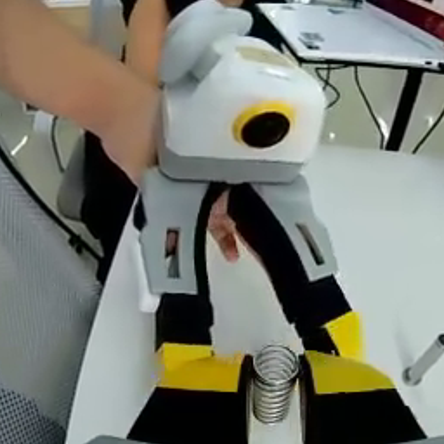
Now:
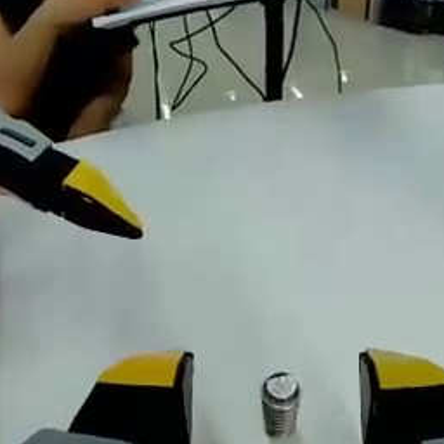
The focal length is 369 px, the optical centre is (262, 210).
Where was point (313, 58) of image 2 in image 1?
hidden
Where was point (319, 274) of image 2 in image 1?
[436, 300]
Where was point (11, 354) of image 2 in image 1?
hidden
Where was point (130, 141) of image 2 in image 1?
hidden
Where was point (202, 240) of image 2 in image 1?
[359, 255]
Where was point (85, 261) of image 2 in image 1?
hidden
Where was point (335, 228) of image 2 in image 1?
out of view
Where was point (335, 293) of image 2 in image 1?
out of view
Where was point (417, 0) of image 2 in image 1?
out of view
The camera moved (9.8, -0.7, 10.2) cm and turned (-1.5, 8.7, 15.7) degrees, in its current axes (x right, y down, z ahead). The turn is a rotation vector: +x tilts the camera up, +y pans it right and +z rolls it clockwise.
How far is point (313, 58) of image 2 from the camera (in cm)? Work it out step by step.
Match in image 1: hidden, so can't triangulate
Estimated depth ≈ 279.4 cm
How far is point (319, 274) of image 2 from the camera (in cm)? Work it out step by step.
Match in image 1: (436, 300)
Lens distortion: too large to triangulate
Estimated depth ≈ 25.1 cm
